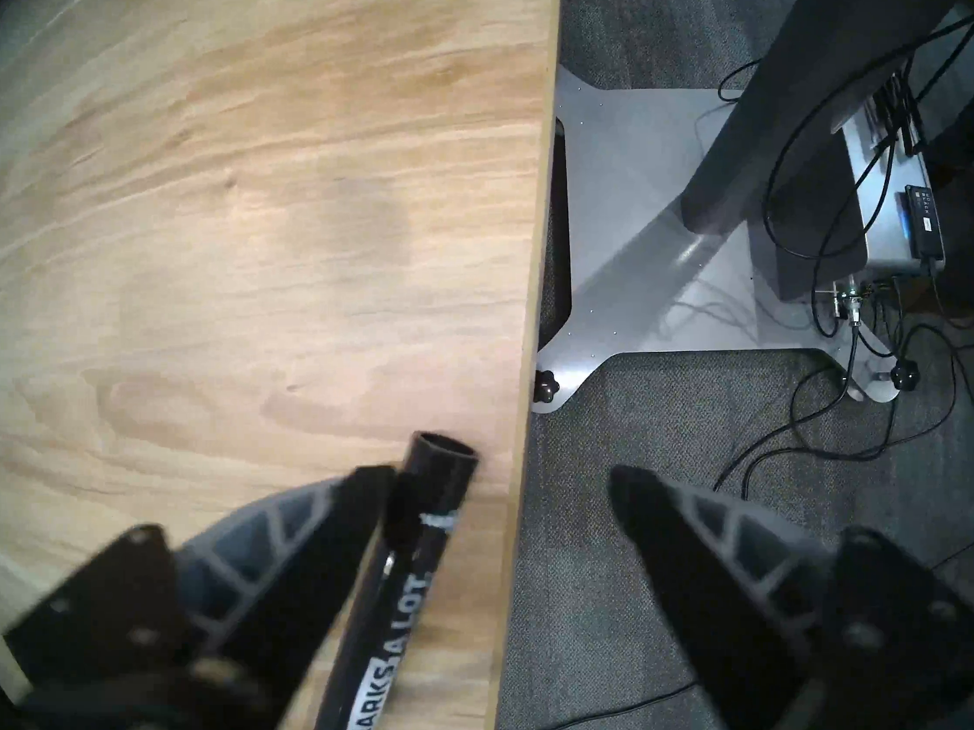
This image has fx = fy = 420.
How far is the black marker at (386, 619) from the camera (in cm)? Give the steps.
Physical span ≈ 1.6 cm
Endpoints: (353, 608), (412, 629)
Span in the image = √((412 - 353)² + (629 - 608)²) = 63 px
Depth = focal length · physical span / span in the image = 420 · 1.6 / 63 = 10.7 cm
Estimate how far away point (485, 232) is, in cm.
12.6
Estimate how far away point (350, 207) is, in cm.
13.2
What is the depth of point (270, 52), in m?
0.14
